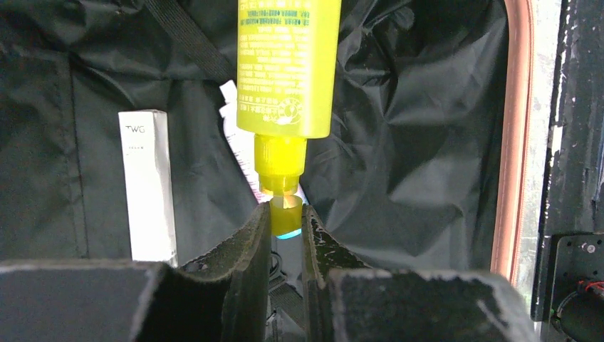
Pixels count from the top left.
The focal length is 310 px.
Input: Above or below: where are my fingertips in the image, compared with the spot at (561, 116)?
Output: Below.
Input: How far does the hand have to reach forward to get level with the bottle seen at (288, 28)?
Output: 3.4 cm.
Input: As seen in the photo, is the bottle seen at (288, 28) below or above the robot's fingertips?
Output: Above.
